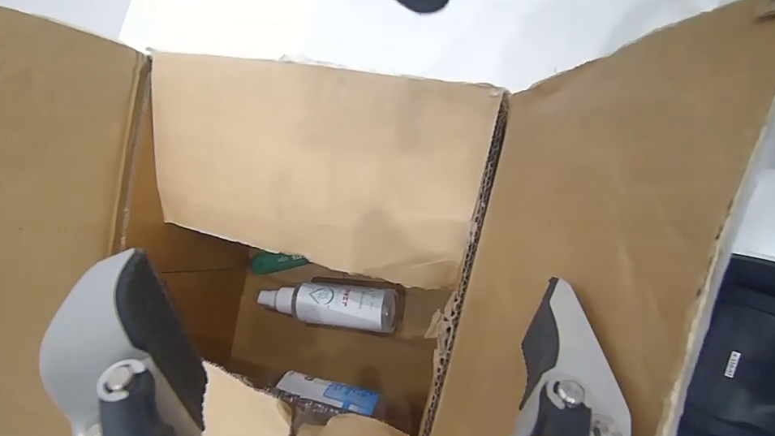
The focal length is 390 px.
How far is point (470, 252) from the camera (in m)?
0.202
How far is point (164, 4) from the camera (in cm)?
44.8
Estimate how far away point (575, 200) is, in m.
0.126
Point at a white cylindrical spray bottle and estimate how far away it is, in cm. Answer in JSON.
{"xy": [338, 306], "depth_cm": 34.9}
